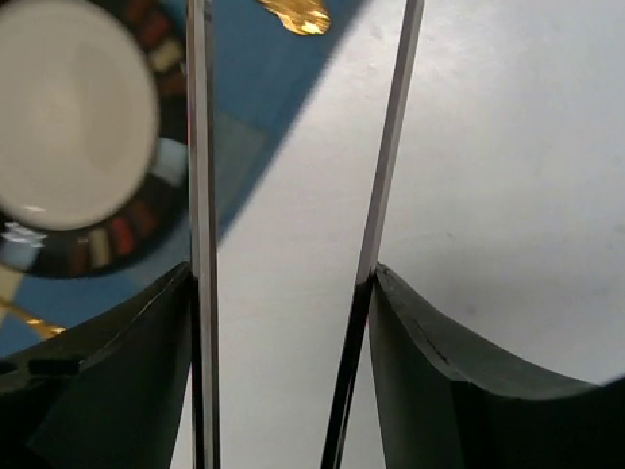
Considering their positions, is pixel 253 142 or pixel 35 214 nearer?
pixel 253 142

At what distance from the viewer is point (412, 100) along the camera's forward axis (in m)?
0.319

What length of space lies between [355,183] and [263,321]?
0.371 feet

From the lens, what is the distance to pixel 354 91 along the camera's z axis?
32.5 centimetres

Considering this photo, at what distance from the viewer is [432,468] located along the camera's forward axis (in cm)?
7.7

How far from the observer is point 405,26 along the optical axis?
0.312 metres

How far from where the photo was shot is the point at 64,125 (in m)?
0.358

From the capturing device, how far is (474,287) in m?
0.330

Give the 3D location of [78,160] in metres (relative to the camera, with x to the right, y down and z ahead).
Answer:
(-0.161, -0.051, 0.359)

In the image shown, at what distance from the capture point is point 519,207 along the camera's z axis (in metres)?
0.316

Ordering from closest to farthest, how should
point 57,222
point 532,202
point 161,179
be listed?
point 532,202 < point 161,179 < point 57,222

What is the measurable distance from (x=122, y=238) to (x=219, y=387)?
0.406ft

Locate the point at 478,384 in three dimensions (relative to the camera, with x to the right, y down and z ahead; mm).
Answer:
(21, 19, 68)

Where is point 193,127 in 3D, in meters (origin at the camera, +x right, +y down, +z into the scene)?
(-0.075, -0.067, 0.331)

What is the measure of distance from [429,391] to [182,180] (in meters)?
0.277

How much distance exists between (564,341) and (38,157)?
0.369 m

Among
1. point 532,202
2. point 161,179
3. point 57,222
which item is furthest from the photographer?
point 57,222

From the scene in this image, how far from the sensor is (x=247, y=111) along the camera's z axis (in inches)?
13.30

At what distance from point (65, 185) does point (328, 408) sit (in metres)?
0.238

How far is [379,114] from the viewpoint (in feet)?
1.062

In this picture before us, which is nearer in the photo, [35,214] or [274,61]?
[274,61]

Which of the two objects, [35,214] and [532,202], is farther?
[35,214]

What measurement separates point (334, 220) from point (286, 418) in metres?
0.144
